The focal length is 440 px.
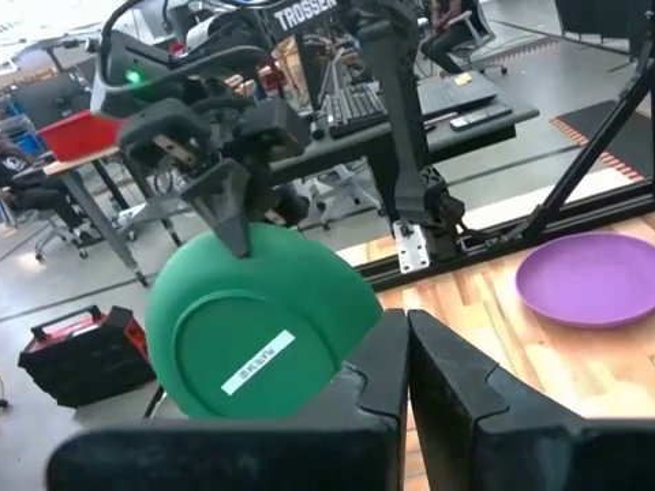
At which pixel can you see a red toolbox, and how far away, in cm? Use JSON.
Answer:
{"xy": [83, 130], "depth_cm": 267.7}

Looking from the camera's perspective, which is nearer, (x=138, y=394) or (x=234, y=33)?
(x=234, y=33)

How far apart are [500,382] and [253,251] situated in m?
0.320

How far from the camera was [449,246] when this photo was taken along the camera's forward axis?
71.2 centimetres

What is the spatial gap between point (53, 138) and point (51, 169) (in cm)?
22.0

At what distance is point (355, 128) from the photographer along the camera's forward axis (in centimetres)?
108.7

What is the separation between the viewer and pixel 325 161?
3.602 ft

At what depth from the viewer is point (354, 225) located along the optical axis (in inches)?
113.43

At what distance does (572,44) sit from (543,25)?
0.431 meters

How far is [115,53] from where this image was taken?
0.392 metres

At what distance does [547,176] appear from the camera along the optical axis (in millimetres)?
2473

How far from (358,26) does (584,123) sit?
2.913 meters

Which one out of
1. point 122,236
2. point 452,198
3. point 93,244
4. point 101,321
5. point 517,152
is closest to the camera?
point 452,198

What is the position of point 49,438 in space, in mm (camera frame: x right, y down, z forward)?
(-1309, 917, 2192)

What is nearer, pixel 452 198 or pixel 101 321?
pixel 452 198

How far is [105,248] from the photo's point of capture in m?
4.252

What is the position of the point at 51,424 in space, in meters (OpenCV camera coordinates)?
(-1.357, 0.888, 2.283)

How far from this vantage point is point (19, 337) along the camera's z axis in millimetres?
3283
